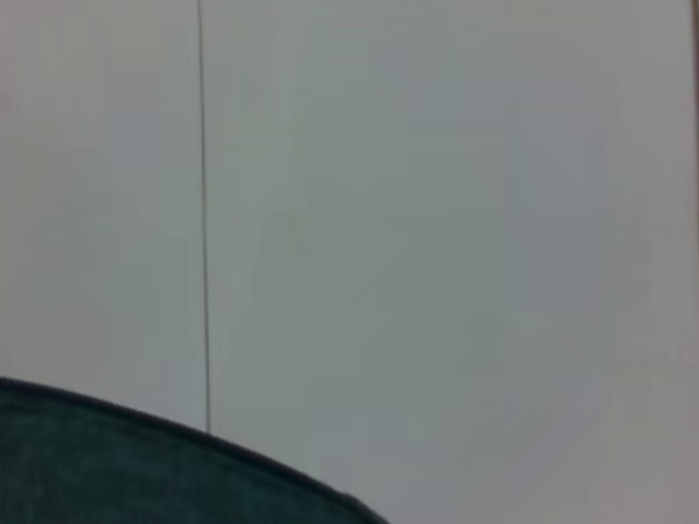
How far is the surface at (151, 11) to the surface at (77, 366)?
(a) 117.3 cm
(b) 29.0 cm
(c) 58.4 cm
b
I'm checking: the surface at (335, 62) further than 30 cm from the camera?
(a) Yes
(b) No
a
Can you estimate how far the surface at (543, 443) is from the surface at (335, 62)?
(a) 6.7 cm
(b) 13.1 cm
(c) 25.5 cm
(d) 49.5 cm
c
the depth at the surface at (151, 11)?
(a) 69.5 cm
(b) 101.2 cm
a
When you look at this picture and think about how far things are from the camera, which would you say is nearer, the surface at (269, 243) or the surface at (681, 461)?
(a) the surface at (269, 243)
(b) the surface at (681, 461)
b
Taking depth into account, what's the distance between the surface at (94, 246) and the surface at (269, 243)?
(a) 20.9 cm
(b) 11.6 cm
a
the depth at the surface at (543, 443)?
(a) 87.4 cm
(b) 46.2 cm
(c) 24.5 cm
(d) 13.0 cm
b
